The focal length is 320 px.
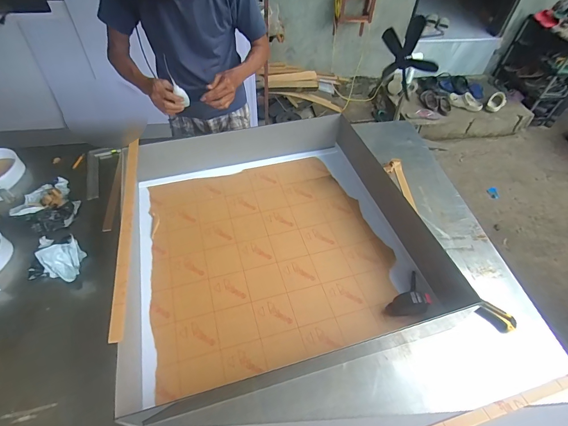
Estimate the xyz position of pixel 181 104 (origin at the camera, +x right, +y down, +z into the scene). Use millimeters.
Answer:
(-311, -329, 958)

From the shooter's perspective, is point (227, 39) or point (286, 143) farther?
point (286, 143)

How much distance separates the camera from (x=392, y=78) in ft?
7.817

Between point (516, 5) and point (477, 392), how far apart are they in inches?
93.85

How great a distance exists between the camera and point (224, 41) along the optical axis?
1022 millimetres

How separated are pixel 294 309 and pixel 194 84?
814mm

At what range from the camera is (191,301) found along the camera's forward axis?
0.824 meters

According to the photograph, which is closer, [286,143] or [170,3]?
[170,3]

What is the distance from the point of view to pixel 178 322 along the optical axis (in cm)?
79.2

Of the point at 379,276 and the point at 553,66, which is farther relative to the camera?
the point at 553,66

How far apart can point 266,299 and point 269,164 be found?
528 millimetres

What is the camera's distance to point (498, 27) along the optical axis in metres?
2.203

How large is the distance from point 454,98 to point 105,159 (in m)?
2.294

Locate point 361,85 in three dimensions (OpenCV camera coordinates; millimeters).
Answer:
(587, -967, 2431)

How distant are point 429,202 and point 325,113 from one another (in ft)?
5.140

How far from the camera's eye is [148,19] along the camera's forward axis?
95.5 cm

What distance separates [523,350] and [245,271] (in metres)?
0.725

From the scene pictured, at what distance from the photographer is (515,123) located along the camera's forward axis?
230.1cm

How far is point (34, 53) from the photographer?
5.361 feet

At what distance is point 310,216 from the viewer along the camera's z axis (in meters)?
1.023

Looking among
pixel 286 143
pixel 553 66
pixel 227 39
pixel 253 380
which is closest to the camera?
pixel 253 380

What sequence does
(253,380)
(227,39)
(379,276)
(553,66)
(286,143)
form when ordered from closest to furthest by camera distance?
1. (253,380)
2. (379,276)
3. (227,39)
4. (286,143)
5. (553,66)

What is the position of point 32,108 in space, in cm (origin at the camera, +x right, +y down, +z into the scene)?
(-146.6, -60.9, 182.5)
